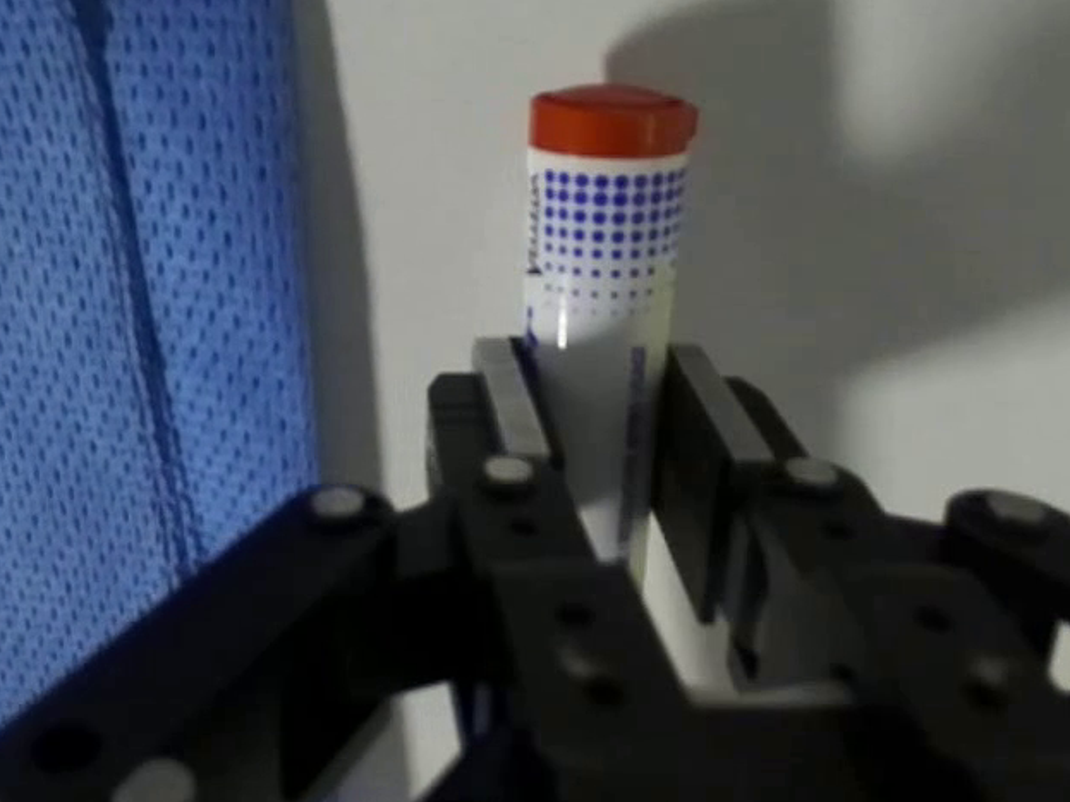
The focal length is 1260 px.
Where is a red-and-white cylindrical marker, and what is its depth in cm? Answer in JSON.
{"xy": [608, 129], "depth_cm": 15.1}
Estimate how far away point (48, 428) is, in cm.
20.2
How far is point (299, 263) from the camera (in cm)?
18.1
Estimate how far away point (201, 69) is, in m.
0.170
